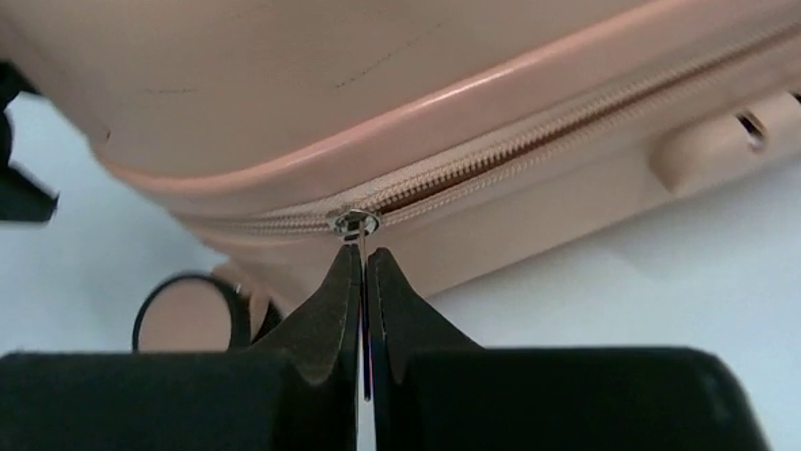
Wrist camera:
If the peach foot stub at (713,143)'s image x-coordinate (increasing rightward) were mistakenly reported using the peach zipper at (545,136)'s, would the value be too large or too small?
too small

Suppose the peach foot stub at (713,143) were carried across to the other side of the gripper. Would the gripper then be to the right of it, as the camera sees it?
yes

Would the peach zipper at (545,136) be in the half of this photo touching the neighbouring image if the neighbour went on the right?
yes

